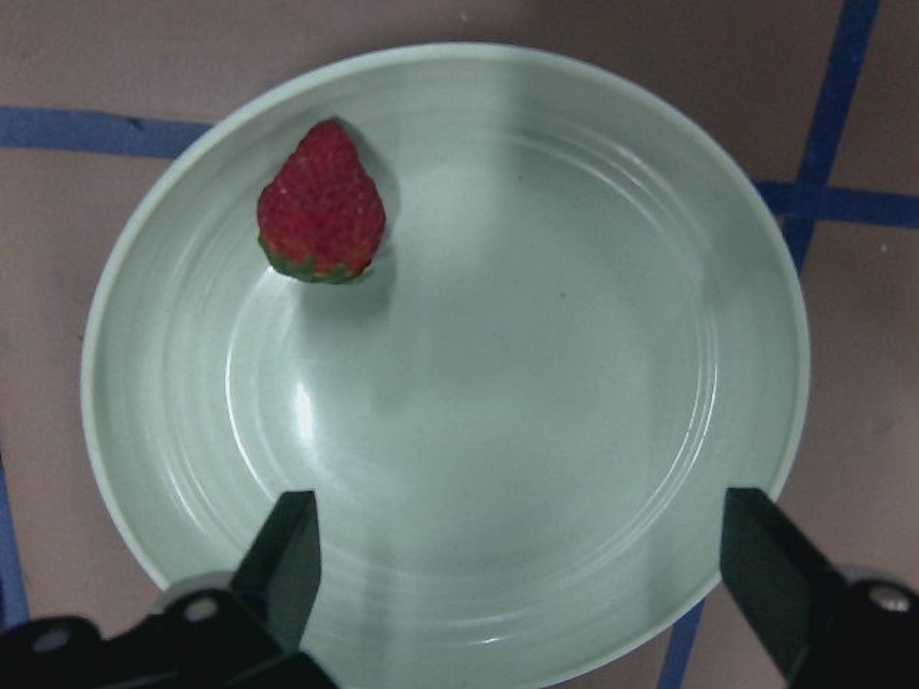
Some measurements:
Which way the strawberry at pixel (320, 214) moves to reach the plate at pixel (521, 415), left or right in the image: right.
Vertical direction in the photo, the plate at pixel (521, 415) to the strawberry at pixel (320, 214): up.
